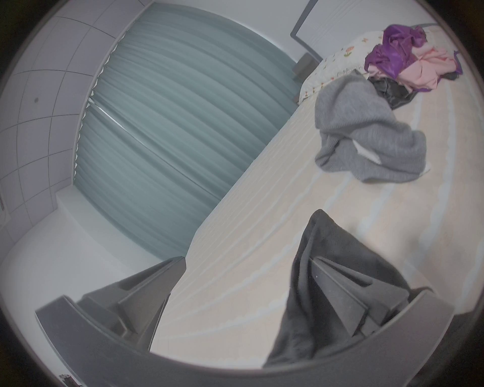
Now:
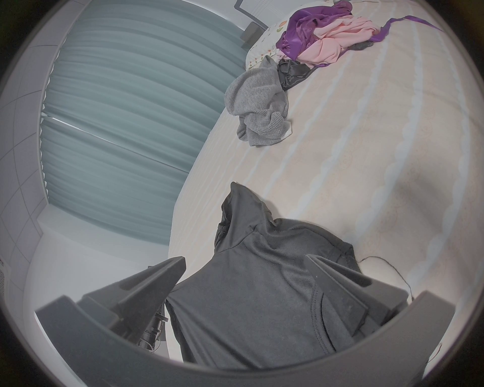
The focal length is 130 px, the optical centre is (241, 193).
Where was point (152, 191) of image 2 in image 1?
[178, 209]
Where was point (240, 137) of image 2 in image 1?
[322, 165]
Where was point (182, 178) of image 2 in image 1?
[213, 204]
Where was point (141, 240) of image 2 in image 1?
[152, 254]
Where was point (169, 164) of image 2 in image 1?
[202, 187]
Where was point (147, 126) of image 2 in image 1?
[189, 142]
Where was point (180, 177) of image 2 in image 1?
[211, 202]
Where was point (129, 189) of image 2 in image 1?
[156, 200]
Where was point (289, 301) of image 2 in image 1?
out of view
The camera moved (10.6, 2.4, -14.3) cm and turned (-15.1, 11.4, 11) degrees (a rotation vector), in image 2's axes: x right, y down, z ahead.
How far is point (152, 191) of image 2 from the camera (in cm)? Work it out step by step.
Same point in image 1: (178, 209)
Lens distortion: too large to triangulate
Estimated depth ≈ 153.7 cm
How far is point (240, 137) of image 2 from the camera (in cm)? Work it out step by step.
Same point in image 1: (322, 165)
Lens distortion: too large to triangulate
Estimated depth ≈ 39.0 cm
